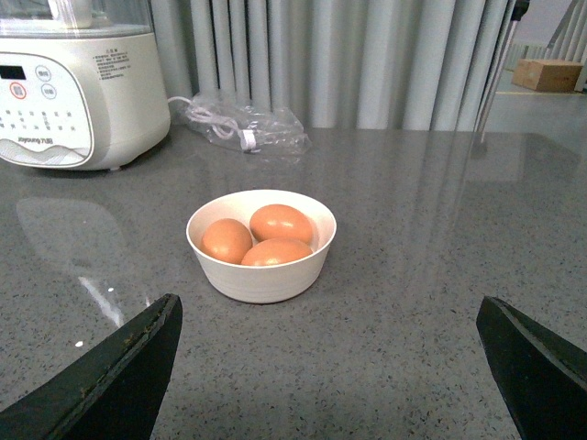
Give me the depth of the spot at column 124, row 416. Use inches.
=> 2.9 in
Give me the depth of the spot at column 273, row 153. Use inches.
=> 22.6 in
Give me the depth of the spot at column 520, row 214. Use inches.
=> 16.1 in
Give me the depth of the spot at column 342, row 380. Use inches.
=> 8.8 in
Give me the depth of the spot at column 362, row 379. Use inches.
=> 8.8 in
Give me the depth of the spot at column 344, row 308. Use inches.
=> 10.9 in
